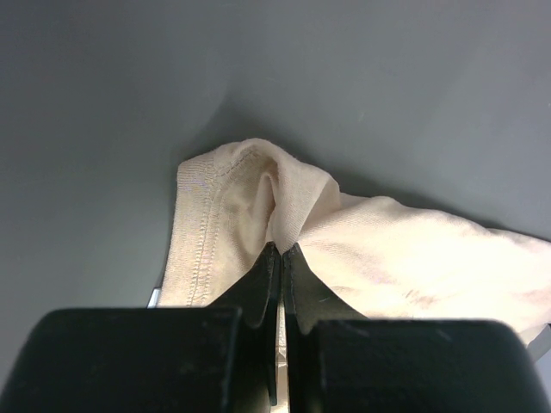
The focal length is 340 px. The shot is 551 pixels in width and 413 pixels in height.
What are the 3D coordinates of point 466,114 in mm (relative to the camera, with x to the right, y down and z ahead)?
(108, -53, 193)

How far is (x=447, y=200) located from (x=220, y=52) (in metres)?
0.184

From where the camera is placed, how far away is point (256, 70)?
132 mm

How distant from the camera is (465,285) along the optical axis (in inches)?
12.42

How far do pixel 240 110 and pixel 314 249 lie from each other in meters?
0.094

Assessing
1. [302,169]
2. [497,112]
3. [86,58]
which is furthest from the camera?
[497,112]

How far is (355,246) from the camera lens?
0.685 feet

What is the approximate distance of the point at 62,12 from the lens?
0.099 m

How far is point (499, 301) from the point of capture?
1.239ft

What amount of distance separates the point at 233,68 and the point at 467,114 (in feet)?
0.463

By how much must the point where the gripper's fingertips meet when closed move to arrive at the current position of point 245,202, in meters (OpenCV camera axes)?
(-0.017, -0.021, 0.010)

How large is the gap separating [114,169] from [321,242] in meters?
0.114

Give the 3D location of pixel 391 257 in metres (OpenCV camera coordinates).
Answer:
(0.077, 0.035, 0.231)

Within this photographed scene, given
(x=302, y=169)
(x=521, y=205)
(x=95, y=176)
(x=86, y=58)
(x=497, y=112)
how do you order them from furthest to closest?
(x=521, y=205)
(x=497, y=112)
(x=302, y=169)
(x=95, y=176)
(x=86, y=58)

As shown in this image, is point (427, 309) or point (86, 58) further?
point (427, 309)

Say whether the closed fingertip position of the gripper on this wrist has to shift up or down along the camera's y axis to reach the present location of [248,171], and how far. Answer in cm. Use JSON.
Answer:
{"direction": "up", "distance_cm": 3.5}

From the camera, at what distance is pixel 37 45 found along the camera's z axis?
3.99 inches

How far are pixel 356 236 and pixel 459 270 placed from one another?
141 mm

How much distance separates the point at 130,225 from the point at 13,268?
0.049m

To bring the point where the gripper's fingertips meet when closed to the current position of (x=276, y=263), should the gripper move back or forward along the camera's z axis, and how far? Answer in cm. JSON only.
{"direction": "back", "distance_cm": 3.4}

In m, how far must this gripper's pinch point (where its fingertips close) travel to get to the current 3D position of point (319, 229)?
0.042

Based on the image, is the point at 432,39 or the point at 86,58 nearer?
the point at 86,58

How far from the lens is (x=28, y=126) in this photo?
0.112 m

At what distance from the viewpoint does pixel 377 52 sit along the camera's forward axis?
0.486ft

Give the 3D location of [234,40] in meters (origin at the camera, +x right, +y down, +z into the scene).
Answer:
(-0.017, -0.061, 0.122)

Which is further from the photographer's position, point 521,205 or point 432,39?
point 521,205

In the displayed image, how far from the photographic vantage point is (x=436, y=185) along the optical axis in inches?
8.64
